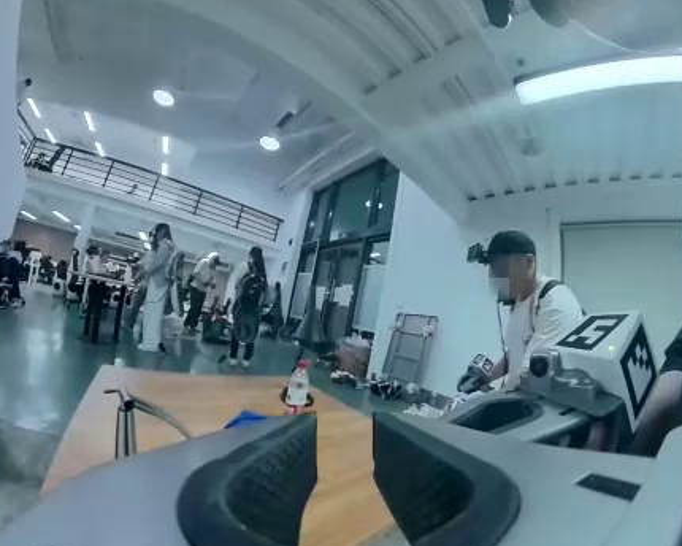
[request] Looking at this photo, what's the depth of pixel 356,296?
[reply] 433.3cm.
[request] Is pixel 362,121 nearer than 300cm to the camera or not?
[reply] Yes.
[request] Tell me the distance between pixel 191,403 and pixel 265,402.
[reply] 29.0cm.
